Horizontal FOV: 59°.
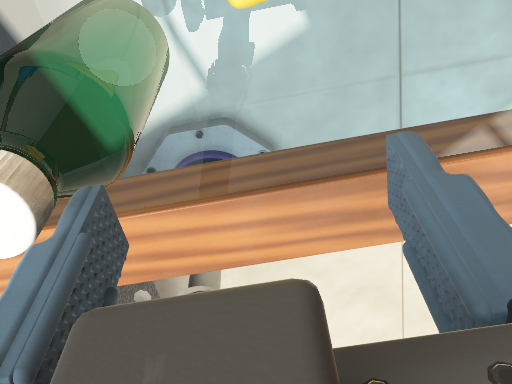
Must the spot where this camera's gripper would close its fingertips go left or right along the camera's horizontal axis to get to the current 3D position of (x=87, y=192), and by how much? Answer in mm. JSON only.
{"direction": "left", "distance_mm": 53}

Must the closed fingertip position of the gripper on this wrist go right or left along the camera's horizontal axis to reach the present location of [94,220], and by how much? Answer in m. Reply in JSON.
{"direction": "left", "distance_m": 0.048}

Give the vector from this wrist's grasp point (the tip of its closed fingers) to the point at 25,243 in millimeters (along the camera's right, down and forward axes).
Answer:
(-69, 15, -17)

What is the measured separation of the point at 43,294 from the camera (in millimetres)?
111

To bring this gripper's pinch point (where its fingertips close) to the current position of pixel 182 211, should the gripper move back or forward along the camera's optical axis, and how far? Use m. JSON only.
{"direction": "forward", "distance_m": 0.192}

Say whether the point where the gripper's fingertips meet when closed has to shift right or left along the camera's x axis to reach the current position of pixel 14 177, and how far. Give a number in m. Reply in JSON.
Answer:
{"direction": "left", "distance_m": 0.069}

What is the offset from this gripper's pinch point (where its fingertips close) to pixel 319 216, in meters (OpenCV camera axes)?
(0.052, 0.019, 0.198)

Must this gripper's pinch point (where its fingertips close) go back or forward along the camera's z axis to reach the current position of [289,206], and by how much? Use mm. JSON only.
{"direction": "forward", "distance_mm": 192}

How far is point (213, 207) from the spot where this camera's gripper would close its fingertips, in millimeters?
194

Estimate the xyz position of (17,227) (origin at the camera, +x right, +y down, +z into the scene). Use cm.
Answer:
(-7.2, 1.1, 13.8)

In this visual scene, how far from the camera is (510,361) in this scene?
0.212 feet

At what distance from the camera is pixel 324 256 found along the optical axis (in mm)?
1391

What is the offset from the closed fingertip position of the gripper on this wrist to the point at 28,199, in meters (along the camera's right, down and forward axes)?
(-0.065, 0.002, -0.022)

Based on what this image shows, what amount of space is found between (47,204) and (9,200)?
14 mm

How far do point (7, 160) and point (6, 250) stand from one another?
0.093 ft

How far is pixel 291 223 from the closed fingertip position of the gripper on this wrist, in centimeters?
20.5

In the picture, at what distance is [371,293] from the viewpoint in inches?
58.41

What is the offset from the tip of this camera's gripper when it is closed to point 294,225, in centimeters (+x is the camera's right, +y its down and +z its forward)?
(3.3, 2.6, 20.2)

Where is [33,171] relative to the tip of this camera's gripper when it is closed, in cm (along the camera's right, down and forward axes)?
(-6.7, -0.7, -1.6)

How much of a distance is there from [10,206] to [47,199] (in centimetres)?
1.3
